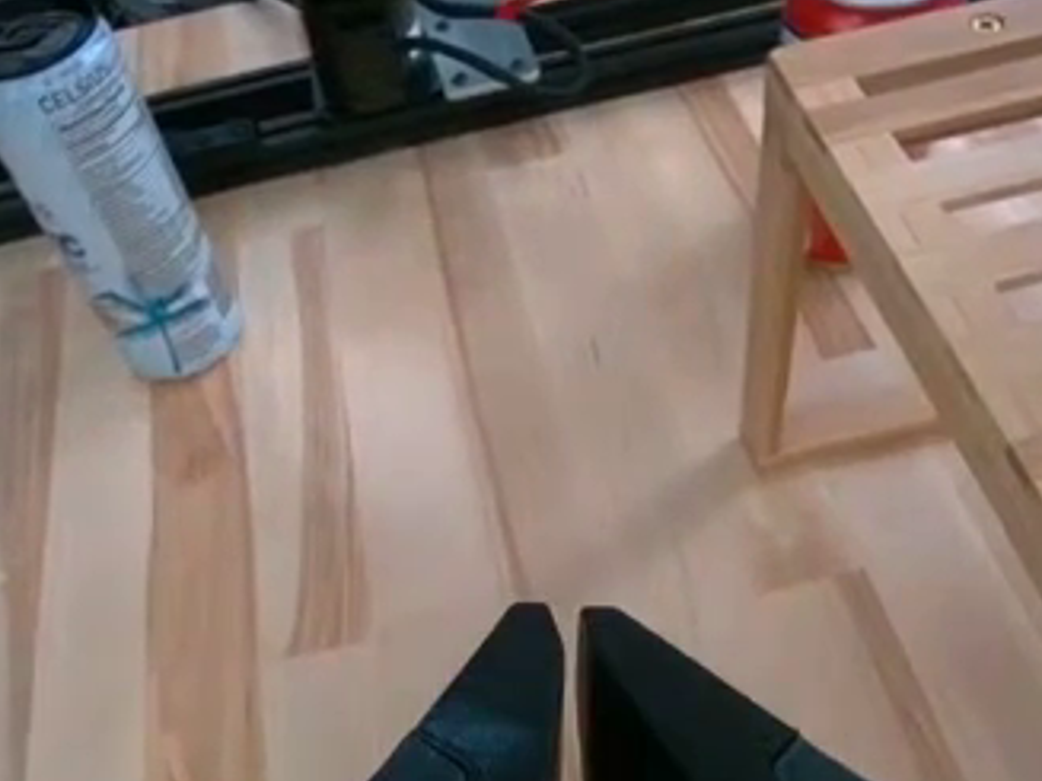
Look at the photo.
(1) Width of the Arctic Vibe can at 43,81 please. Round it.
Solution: 2 in
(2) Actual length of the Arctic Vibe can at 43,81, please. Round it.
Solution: 6 in
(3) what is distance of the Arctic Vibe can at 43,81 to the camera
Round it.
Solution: 14 in
